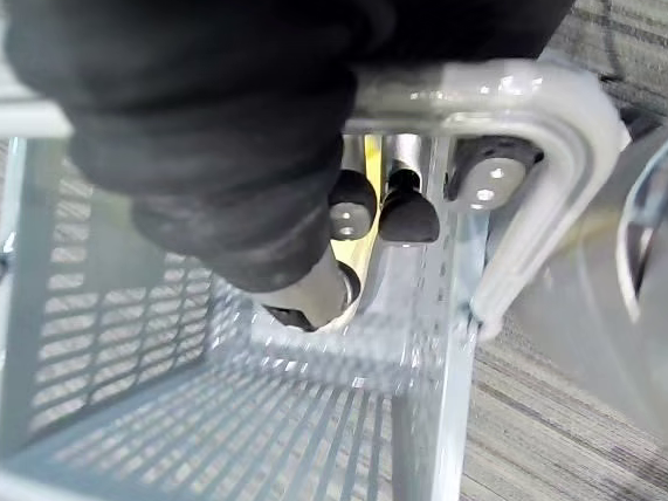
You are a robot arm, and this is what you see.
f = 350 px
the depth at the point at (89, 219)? 0.263 meters
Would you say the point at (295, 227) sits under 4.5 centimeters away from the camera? no
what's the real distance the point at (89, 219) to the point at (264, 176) 0.263 meters
